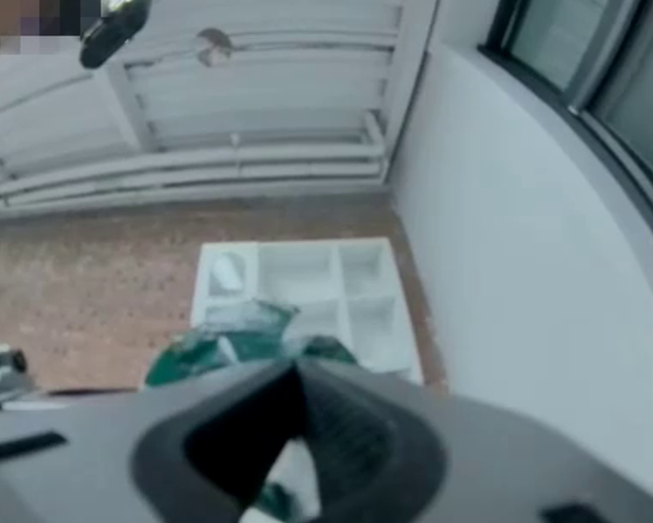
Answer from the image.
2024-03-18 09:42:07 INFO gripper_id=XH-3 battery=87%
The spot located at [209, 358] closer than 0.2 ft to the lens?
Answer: No.
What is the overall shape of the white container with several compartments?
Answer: Roughly rectangular
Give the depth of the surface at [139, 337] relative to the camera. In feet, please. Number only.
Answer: 4.1
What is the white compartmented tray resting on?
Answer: The white compartmented tray is resting on a brown, speckled surface.
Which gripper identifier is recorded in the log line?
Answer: The recorded gripper identifier is XH-3.
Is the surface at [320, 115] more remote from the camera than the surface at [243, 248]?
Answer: Yes.
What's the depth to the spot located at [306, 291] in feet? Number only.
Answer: 4.7
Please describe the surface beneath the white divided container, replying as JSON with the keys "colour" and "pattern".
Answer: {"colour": "brown", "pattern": "speckled"}
